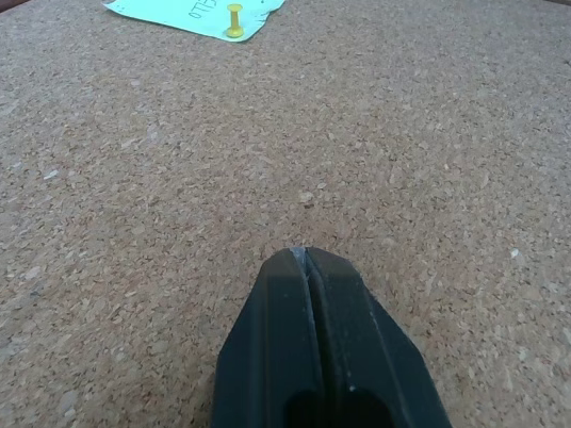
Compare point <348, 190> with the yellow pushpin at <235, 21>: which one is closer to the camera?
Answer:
point <348, 190>
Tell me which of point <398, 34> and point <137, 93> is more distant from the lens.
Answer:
point <398, 34>
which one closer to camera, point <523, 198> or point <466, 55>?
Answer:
point <523, 198>
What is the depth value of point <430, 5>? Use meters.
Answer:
0.219
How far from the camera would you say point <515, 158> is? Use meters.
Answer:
0.141
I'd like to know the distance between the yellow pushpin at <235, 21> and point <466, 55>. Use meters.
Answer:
0.102
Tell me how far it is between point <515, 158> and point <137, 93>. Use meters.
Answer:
0.134
